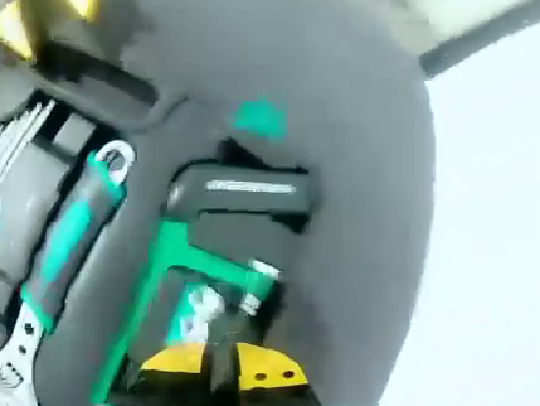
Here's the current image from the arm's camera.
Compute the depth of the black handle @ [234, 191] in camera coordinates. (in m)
Around 0.161 metres.

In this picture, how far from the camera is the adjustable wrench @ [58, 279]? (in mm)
The depth is 101 millimetres.

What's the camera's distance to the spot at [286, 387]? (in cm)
Somewhere near 7.0 centimetres.

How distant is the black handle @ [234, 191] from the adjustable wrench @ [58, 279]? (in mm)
Roughly 115 millimetres in a straight line.

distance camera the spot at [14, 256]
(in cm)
It's 8.8 centimetres away.

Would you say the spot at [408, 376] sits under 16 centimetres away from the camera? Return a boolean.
False

